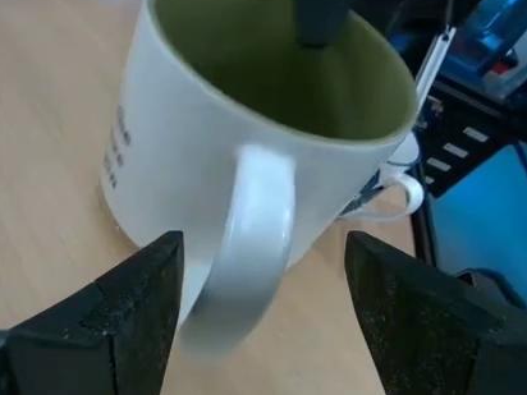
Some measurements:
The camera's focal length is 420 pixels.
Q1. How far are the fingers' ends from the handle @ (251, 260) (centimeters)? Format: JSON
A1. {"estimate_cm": 2.0}

